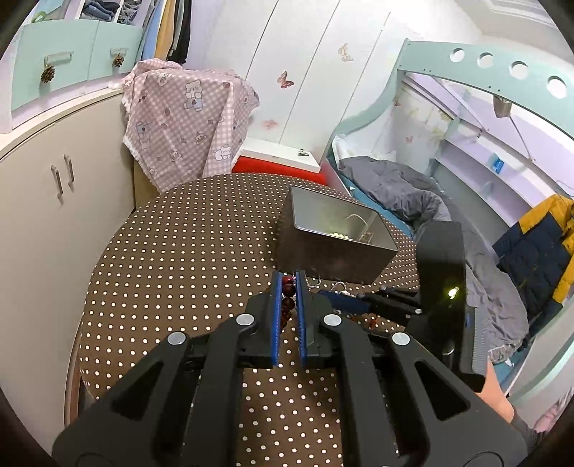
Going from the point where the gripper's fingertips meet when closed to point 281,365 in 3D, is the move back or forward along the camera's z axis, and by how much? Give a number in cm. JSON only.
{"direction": "forward", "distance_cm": 3.5}

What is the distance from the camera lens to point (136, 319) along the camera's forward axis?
148 mm

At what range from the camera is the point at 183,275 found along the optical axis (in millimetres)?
204

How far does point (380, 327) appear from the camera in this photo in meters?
0.230

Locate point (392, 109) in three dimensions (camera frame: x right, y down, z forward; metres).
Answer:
(0.857, -0.939, 1.526)

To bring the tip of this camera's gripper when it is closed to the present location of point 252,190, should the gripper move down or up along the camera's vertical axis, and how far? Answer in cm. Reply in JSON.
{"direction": "up", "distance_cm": 8.9}

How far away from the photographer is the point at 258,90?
1353 millimetres

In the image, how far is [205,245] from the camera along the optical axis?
0.244 m

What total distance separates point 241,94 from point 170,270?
1108 millimetres

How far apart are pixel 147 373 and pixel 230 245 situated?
8.61 inches

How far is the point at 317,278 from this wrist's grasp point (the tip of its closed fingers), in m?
0.143

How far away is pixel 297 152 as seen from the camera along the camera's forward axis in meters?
1.581

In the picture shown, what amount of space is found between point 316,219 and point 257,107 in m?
1.402

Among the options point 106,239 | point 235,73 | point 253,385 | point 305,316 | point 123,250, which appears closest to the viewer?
point 305,316

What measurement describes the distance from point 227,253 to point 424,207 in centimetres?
113.4

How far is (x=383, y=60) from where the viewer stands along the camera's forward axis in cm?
125.9

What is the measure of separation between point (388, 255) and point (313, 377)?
0.163 metres

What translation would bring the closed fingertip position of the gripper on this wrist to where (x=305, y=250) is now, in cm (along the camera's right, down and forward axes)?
(1.8, -0.6, 10.3)

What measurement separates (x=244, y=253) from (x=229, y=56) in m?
1.505

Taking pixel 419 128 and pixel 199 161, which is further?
pixel 419 128

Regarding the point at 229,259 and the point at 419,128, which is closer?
the point at 229,259

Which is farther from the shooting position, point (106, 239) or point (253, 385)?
point (106, 239)

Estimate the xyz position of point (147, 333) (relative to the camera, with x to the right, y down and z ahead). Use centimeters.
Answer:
(-11.9, 9.3, 14.3)

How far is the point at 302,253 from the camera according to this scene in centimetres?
23.6

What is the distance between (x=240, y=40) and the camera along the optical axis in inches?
42.88

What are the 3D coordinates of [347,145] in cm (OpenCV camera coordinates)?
(45.2, -59.8, 160.1)

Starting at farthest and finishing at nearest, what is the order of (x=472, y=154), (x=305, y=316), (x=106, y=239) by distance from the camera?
(x=472, y=154)
(x=106, y=239)
(x=305, y=316)
